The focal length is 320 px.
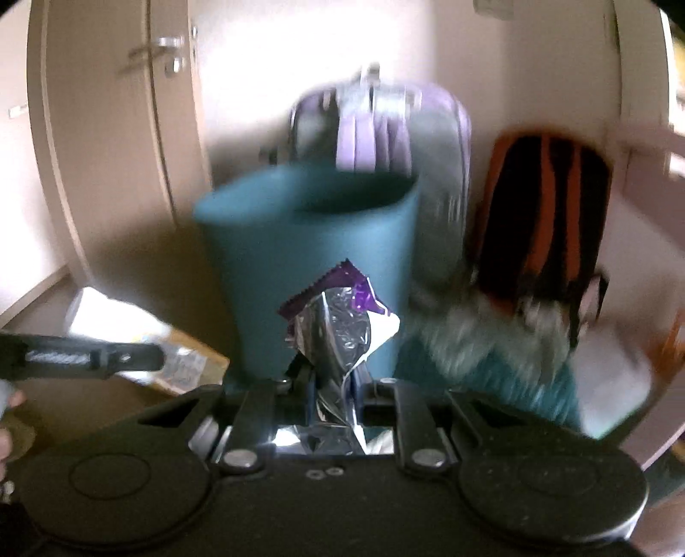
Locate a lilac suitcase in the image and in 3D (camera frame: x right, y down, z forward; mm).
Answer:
(385, 133), at (74, -236, 437)

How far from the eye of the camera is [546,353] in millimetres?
471

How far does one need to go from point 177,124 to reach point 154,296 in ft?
1.952

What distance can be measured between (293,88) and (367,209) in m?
0.430

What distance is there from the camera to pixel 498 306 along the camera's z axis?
57.0cm

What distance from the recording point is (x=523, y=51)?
0.414 metres

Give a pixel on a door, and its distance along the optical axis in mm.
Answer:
(107,129), 657 mm

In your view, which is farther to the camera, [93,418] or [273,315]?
[93,418]

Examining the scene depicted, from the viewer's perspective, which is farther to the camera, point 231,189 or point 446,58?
point 446,58

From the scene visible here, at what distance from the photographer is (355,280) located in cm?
12.5

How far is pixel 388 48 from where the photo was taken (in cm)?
51.9

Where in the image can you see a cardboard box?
[189, 364]

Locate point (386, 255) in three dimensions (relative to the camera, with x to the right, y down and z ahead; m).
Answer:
(0.042, -0.029, 0.263)

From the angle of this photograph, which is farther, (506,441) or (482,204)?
(482,204)

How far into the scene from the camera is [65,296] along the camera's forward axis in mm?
1568

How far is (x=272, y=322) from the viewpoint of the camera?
31.7cm

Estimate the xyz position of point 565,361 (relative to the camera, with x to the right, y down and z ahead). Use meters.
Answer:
(0.404, 0.126, 0.448)

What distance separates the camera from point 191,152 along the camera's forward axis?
0.694m

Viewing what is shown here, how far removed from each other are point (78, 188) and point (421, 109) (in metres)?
1.053

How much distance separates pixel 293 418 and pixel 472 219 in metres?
0.602
